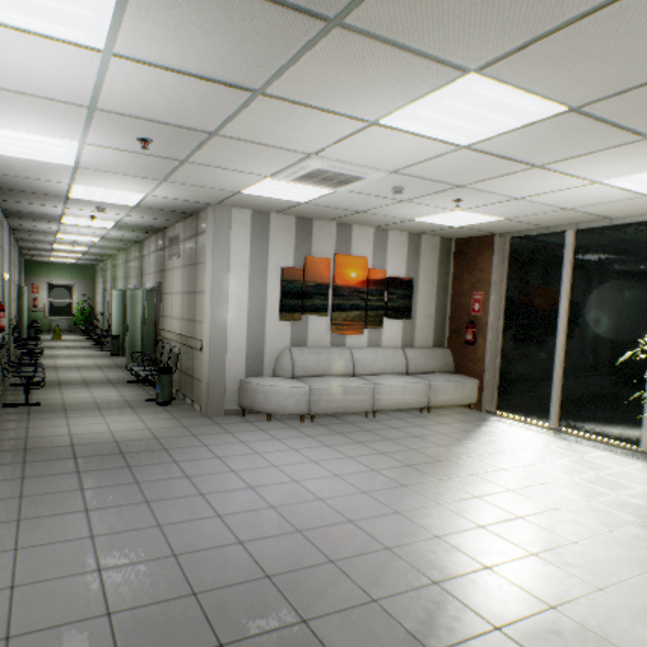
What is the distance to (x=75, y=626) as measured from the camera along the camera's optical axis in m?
2.49

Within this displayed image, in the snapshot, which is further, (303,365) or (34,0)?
(303,365)

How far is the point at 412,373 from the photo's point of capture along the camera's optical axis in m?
9.26

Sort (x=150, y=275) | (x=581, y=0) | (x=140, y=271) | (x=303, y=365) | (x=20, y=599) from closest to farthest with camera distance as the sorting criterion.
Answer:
1. (x=581, y=0)
2. (x=20, y=599)
3. (x=303, y=365)
4. (x=150, y=275)
5. (x=140, y=271)

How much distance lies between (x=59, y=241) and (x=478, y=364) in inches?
447

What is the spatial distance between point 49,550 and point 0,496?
1.24 metres

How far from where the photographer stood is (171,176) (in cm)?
581

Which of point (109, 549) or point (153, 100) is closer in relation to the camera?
point (109, 549)

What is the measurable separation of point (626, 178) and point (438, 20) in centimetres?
375

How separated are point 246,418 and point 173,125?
464cm

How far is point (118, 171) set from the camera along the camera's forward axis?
567 cm

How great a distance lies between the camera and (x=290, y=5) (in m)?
2.50

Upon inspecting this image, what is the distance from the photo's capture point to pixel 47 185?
648 centimetres

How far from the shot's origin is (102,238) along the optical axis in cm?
1210

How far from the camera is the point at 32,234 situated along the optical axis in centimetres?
1172

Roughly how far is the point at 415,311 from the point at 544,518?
18.1ft

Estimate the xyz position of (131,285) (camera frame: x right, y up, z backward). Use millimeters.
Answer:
(-5603, 1073, -13732)

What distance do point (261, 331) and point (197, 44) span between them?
17.6 ft

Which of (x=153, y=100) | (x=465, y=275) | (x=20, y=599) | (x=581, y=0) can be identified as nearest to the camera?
(x=581, y=0)

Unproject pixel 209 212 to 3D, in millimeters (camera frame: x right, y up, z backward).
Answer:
(-1789, 1702, -7507)

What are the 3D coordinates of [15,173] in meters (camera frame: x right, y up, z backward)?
(-3.85, 1.86, -5.88)

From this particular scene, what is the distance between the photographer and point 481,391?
9.29 meters

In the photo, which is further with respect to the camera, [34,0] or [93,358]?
[93,358]
